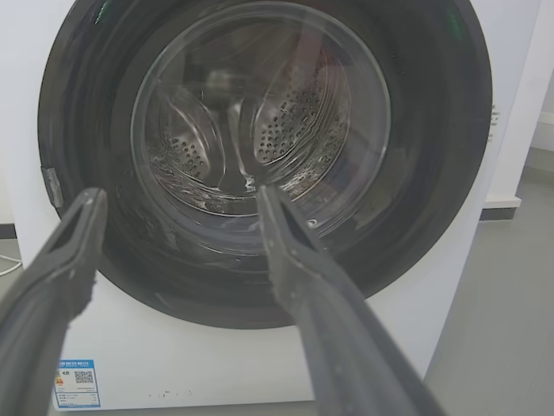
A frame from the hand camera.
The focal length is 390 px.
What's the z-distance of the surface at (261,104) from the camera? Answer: It's about 48.3cm away.
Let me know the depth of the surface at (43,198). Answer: Somewhere near 41.8cm.
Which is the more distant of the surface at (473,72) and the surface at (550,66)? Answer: The surface at (550,66), by depth.
